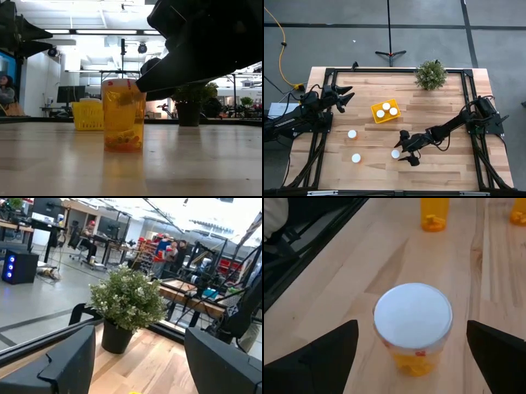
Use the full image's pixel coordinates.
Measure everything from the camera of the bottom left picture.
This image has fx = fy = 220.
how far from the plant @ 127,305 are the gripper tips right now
Looks like 39.1 cm.
